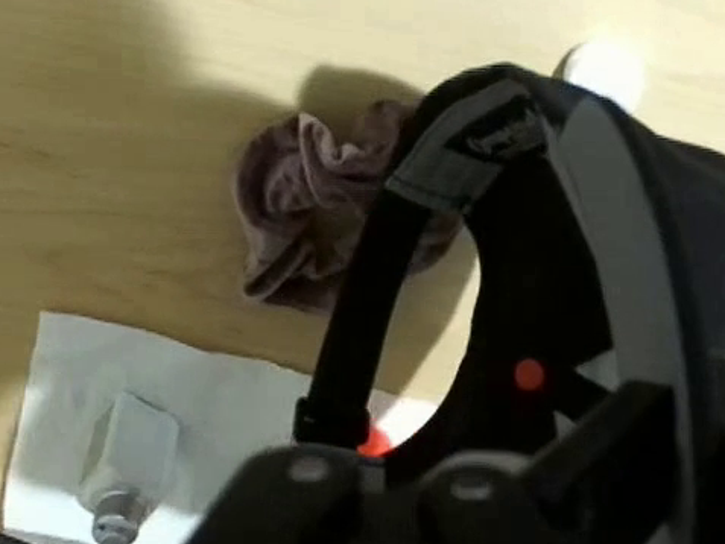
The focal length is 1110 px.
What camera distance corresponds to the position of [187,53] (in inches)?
16.84

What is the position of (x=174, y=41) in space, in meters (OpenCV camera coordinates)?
(-0.069, -0.085, 0.426)

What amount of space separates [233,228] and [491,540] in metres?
0.359

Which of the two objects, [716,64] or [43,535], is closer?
[716,64]

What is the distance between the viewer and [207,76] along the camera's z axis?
43.3 centimetres

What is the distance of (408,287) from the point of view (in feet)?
1.575

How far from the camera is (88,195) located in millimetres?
454

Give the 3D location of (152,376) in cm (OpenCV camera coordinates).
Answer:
(-9.0, 4.6, 49.3)

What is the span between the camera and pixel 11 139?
1.449 feet

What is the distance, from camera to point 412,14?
0.424m

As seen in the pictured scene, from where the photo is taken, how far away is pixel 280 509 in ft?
0.393

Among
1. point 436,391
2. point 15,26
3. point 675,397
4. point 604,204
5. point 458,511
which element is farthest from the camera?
point 436,391

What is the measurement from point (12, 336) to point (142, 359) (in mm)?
53

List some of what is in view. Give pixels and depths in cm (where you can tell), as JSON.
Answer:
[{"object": "cap", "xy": [713, 216]}, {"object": "scrunchie", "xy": [303, 216], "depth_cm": 44.1}]

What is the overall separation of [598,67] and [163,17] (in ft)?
0.535

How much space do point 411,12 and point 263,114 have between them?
2.73 inches

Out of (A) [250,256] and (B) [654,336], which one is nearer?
(B) [654,336]

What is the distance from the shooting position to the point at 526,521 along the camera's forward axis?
0.115 metres
